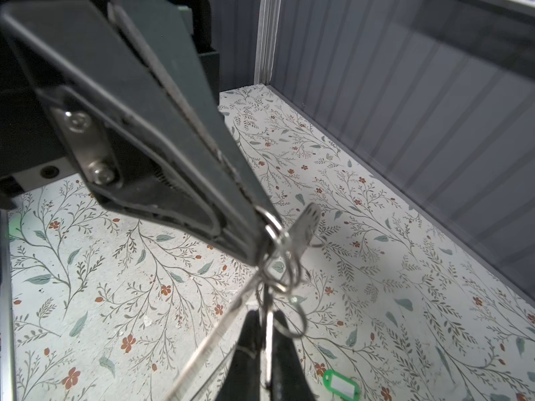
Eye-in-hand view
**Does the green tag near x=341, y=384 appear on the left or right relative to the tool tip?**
right

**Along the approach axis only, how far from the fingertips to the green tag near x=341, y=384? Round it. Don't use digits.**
ten centimetres

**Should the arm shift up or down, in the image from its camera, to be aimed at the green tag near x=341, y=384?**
down

